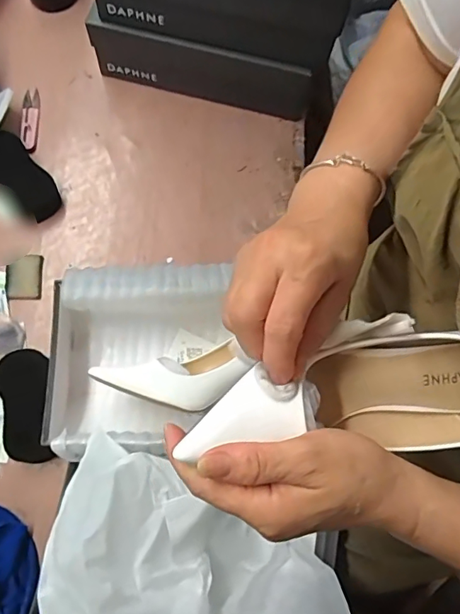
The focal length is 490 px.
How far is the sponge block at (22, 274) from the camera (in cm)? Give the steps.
Edge pixels: (27, 254), (27, 300)
Physical size ≈ 6.0 cm
Size in the image = 300 − 254 = 46 px
Distance from the camera = focal length × physical size ÷ size in the image = 490 × 6.0 ÷ 46 = 63.9 cm
